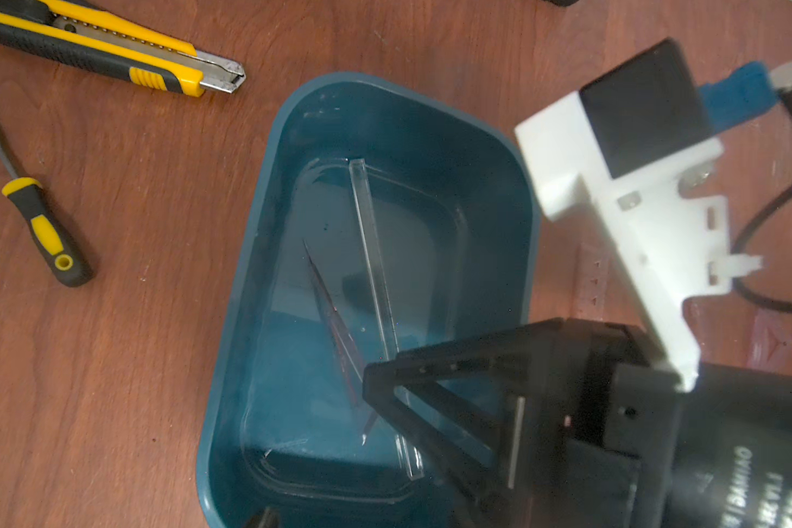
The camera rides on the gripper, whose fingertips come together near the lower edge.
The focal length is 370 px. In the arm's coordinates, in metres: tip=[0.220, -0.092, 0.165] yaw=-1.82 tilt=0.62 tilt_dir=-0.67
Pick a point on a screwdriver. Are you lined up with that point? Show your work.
Screwdriver: pixel (46, 236)
Going straight down, the gripper lands at: (304, 409)
Gap right in the picture ≈ -0.145 m
Gap up in the picture ≈ 0.097 m
Picture right, in the arm's axes = (cos(yaw), sin(yaw)) = (cos(-1.82), sin(-1.82)) = (-0.247, -0.969)
Picture up, in the arm's axes = (-sin(yaw), cos(yaw)) = (0.969, -0.247)
Move = gap right · picture right + gap up · picture up = -0.145 · (-0.247, -0.969) + 0.097 · (0.969, -0.247) = (0.130, 0.117) m
Target = tip + move = (0.220, -0.092) + (0.130, 0.117) = (0.350, 0.025) m
Length of the move = √(0.130² + 0.117²) = 0.175 m
Lined up (within 0.02 m)? 0.175 ≥ 0.02, so no
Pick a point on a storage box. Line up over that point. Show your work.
Storage box: pixel (237, 292)
Going straight down, the gripper lands at: (304, 409)
Gap right in the picture ≈ -0.041 m
Gap up in the picture ≈ 0.065 m
Picture right, in the arm's axes = (cos(yaw), sin(yaw)) = (cos(-1.82), sin(-1.82)) = (-0.247, -0.969)
Picture up, in the arm's axes = (-sin(yaw), cos(yaw)) = (0.969, -0.247)
Move = gap right · picture right + gap up · picture up = -0.041 · (-0.247, -0.969) + 0.065 · (0.969, -0.247) = (0.073, 0.024) m
Target = tip + move = (0.220, -0.092) + (0.073, 0.024) = (0.293, -0.068) m
Length of the move = √(0.073² + 0.024²) = 0.077 m
Lined up before moving (within 0.02 m)? 0.077 ≥ 0.02, so no
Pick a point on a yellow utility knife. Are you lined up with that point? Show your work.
Yellow utility knife: pixel (80, 39)
Going straight down, the gripper lands at: (304, 409)
Gap right in the picture ≈ -0.134 m
Gap up in the picture ≈ 0.205 m
Picture right, in the arm's axes = (cos(yaw), sin(yaw)) = (cos(-1.82), sin(-1.82)) = (-0.247, -0.969)
Picture up, in the arm's axes = (-sin(yaw), cos(yaw)) = (0.969, -0.247)
Move = gap right · picture right + gap up · picture up = -0.134 · (-0.247, -0.969) + 0.205 · (0.969, -0.247) = (0.232, 0.079) m
Target = tip + move = (0.220, -0.092) + (0.232, 0.079) = (0.452, -0.013) m
Length of the move = √(0.232² + 0.079²) = 0.245 m
Lined up (within 0.02 m)? 0.245 ≥ 0.02, so no
